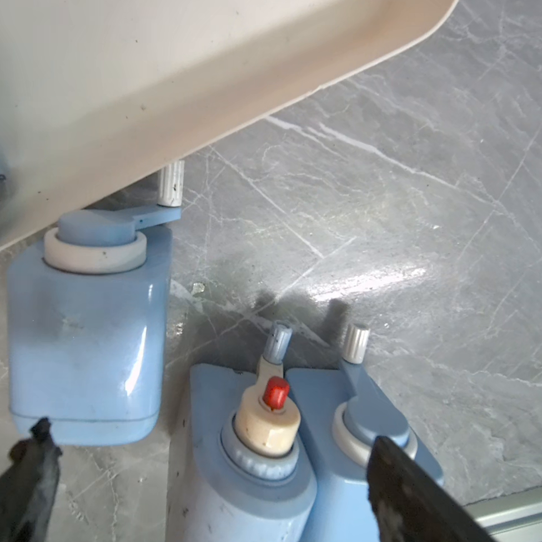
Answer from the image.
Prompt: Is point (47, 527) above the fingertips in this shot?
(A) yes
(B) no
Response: (B)

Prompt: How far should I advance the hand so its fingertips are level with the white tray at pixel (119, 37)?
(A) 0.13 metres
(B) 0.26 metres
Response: (A)

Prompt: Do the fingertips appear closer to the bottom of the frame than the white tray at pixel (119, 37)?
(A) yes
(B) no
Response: (A)

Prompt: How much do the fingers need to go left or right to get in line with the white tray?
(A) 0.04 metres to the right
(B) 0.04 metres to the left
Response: (B)

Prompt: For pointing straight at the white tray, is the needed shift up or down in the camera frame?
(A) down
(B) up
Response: (B)

